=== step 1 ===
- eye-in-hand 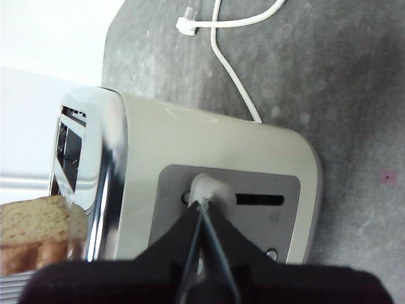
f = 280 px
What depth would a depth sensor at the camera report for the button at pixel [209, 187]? 5.6in
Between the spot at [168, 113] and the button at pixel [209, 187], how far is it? 2.1in
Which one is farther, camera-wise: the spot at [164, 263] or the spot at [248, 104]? the spot at [248, 104]
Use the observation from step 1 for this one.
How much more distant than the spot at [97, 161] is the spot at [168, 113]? 0.9in
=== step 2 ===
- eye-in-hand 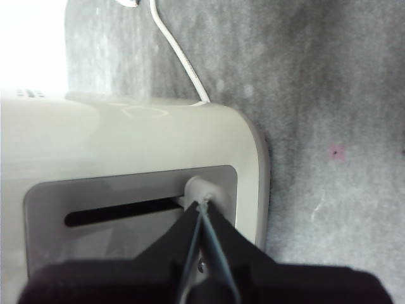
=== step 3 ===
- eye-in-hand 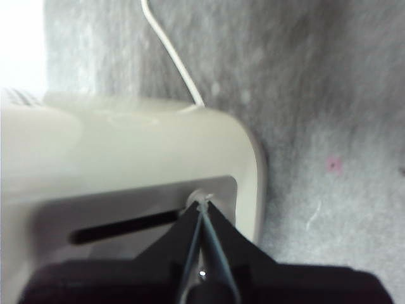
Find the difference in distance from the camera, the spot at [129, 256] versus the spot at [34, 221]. 1.0in
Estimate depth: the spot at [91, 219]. 5.0in
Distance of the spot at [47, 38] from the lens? 34.3in
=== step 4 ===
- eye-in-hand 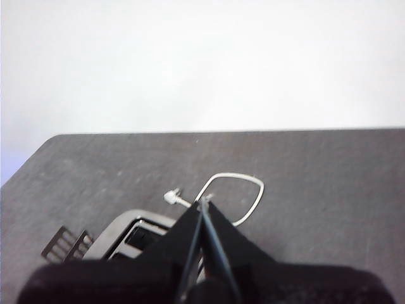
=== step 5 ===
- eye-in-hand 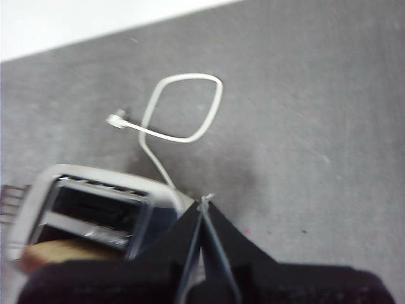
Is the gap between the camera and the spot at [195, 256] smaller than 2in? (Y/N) N
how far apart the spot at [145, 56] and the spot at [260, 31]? 10.9in
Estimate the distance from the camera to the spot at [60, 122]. 28.0in
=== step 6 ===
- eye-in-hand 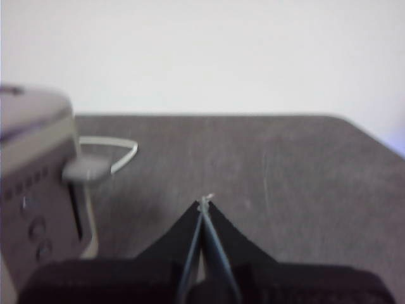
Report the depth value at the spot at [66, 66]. 27.7in
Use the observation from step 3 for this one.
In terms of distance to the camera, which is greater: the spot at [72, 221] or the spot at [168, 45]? the spot at [168, 45]
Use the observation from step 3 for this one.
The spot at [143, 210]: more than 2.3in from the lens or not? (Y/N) Y
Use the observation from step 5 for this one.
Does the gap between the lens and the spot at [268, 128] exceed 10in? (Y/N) Y
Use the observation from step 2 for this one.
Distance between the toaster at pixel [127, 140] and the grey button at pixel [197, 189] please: 1.7in
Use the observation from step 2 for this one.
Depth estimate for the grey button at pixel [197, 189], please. 5.8in
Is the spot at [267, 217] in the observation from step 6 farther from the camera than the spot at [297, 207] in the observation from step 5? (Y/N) N
